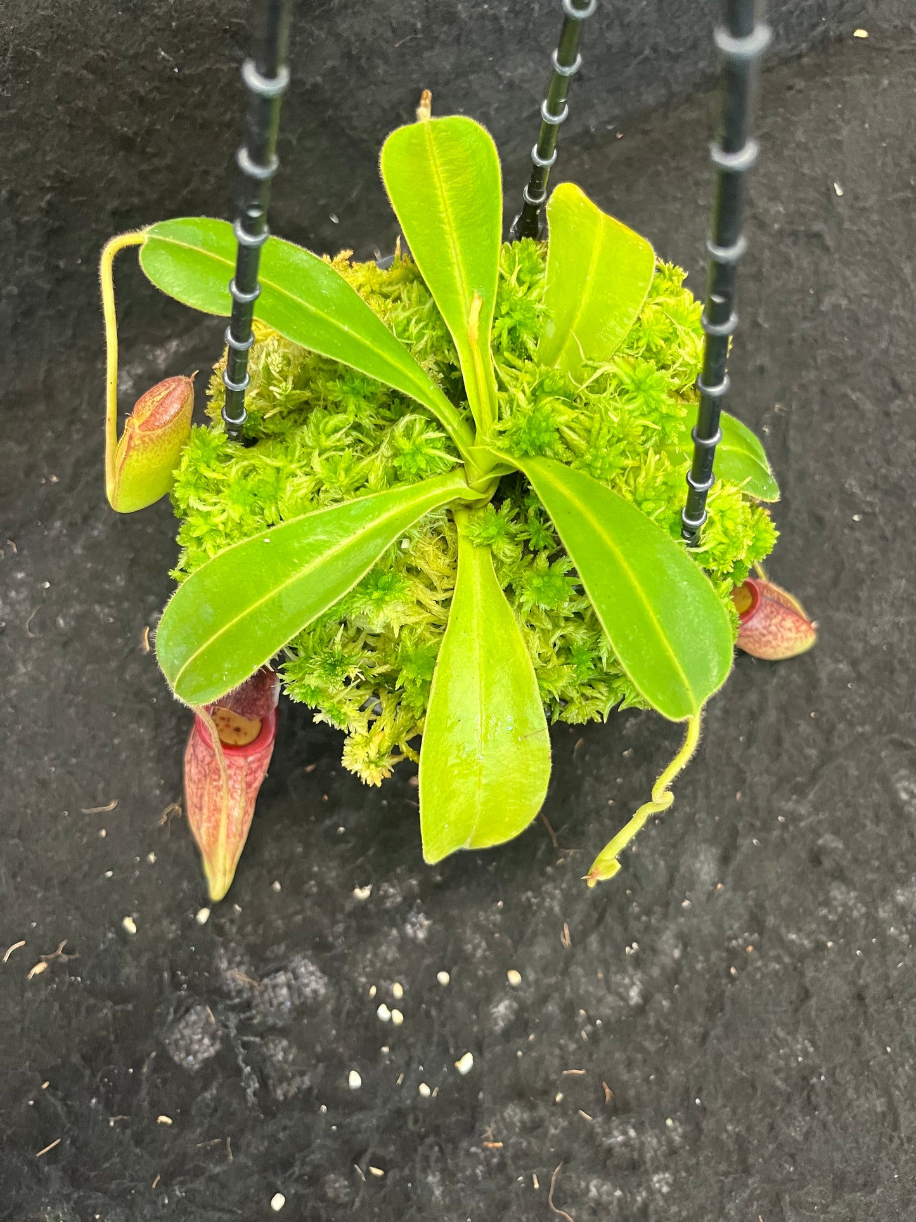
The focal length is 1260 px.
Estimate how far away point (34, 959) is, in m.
0.359
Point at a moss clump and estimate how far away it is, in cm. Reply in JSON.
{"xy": [407, 446], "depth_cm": 27.9}
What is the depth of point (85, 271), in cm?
39.9
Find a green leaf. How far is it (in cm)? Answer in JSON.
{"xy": [482, 721], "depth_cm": 27.2}
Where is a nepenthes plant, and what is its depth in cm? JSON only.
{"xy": [453, 489], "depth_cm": 28.1}
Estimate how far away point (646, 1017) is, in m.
0.365
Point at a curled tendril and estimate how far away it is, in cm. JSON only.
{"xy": [646, 809], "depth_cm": 24.5}
